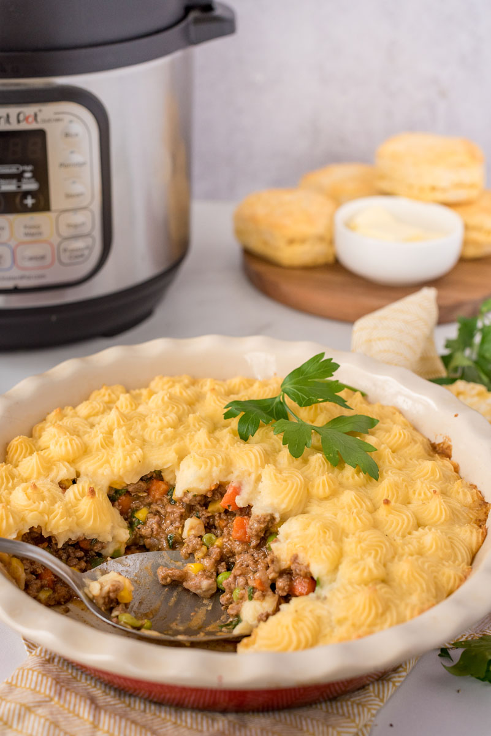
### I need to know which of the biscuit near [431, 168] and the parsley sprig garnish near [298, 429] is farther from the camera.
The biscuit is further.

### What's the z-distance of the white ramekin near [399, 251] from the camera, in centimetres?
Looks like 79.7 cm.

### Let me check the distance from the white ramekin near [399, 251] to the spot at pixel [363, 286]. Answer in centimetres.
Around 3.8 cm, point to point.

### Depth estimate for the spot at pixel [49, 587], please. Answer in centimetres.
About 55.2 cm.

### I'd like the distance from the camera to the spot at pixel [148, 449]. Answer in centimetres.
Looks like 59.2 cm.

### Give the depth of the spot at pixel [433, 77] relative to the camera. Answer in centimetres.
About 98.8 cm from the camera.

